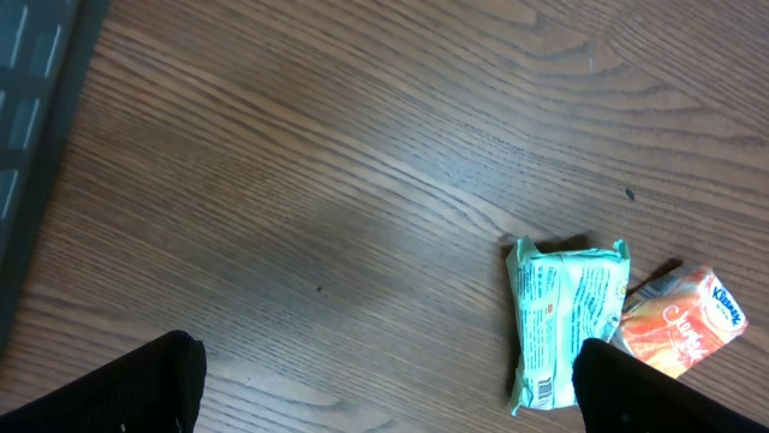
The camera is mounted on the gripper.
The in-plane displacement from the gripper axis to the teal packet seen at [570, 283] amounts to 4.5 inches to the right and 2.7 inches down.
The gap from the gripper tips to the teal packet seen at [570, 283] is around 7.2 inches.
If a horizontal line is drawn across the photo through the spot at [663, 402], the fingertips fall above it.
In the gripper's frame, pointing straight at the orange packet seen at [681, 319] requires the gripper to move down.
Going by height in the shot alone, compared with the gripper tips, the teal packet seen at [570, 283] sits higher.
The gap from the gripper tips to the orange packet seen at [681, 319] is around 9.7 inches.
